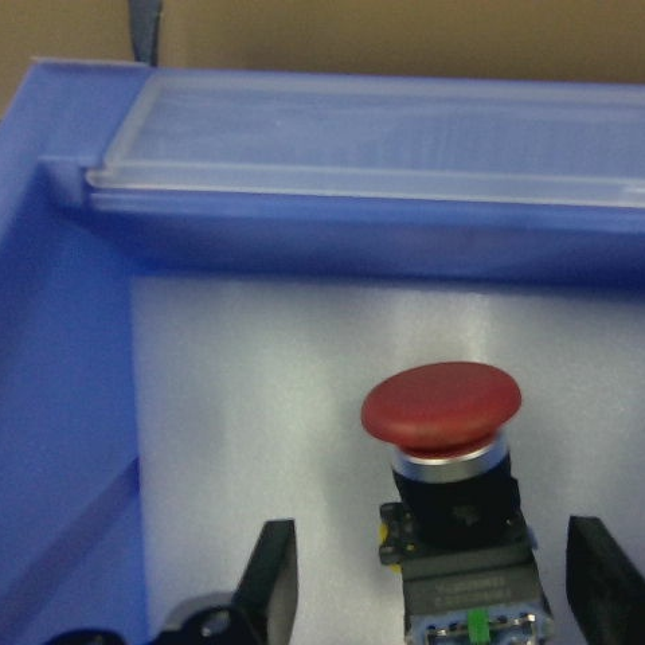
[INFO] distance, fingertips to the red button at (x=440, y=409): 4.1 centimeters
